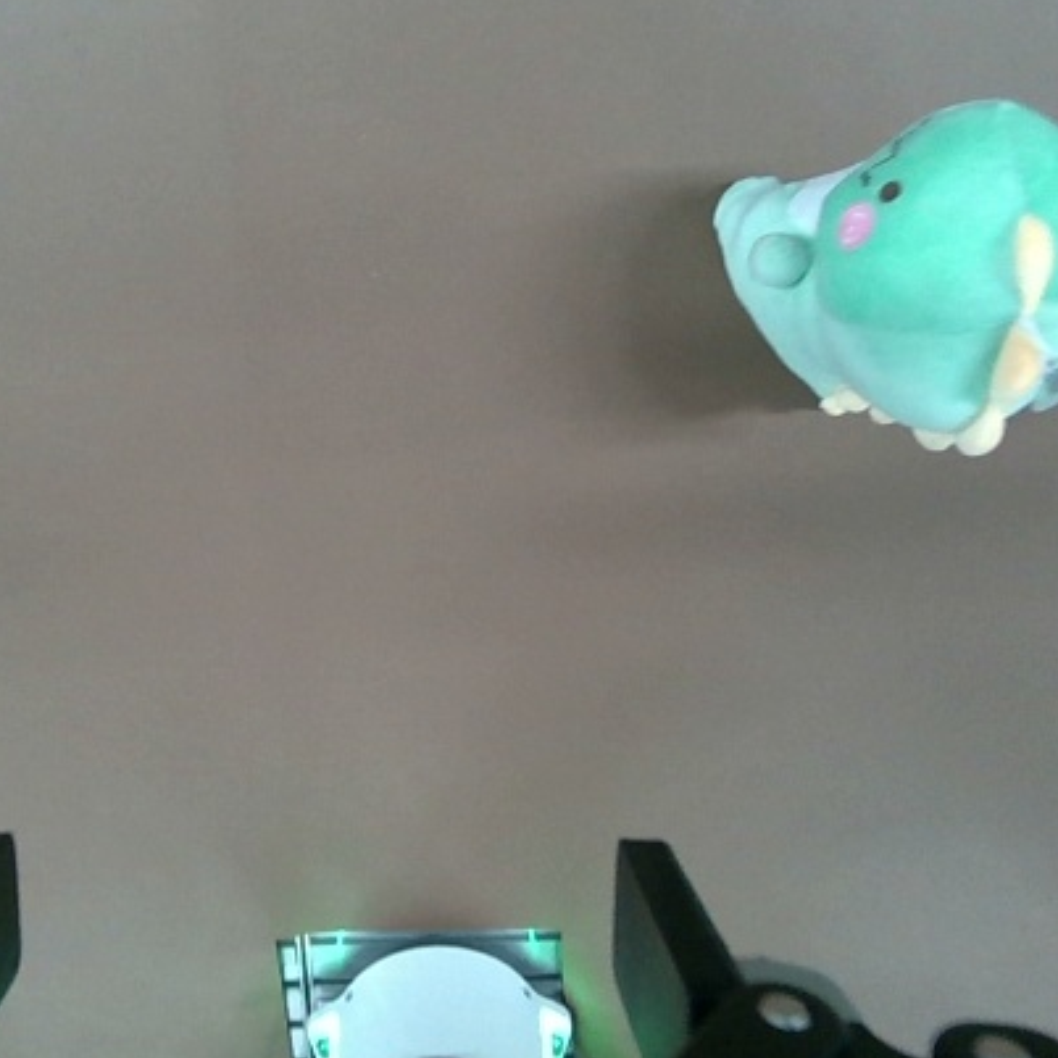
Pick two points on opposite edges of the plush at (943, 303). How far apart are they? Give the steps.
Physical size ≈ 12.4 cm
Endpoints: (887, 143), (994, 446)
Size in the image = √((994 − 887)² + (446 − 143)²) = 321 px
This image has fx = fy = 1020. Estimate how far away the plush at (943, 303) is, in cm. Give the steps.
Distance from the camera = focal length × physical size ÷ size in the image = 1020 × 12.4 ÷ 321 = 39.4 cm
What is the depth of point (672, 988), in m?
0.12
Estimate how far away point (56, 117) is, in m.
0.52
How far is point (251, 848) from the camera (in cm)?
68.2
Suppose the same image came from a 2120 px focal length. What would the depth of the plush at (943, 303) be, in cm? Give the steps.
Distance from the camera = focal length × physical size ÷ size in the image = 2120 × 12.4 ÷ 321 = 81.9 cm
